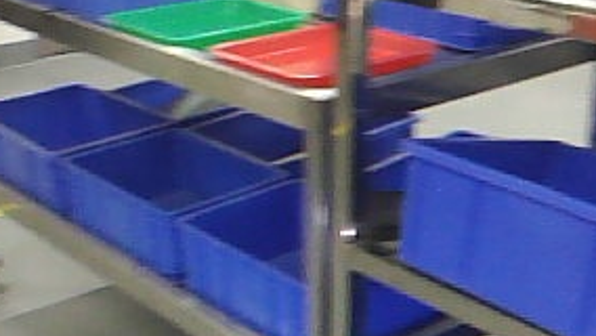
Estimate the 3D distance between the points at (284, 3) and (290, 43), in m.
0.24
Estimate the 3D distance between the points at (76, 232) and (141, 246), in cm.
22.0
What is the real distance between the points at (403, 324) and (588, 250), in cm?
76.0
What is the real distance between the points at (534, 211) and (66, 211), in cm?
127.9
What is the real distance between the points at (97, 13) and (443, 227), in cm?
101.0
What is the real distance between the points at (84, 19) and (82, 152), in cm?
35.7
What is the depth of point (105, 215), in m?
2.10
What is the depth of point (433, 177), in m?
1.34
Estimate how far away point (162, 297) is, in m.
2.00
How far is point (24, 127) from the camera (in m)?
2.77
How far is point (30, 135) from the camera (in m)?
2.77
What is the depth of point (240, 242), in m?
2.12
